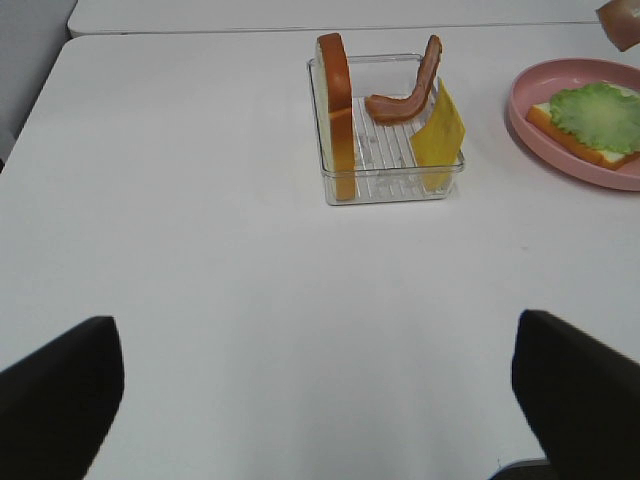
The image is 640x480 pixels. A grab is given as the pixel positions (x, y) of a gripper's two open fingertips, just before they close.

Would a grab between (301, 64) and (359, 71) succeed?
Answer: Yes

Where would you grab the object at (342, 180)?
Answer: [[303, 97], [366, 91]]

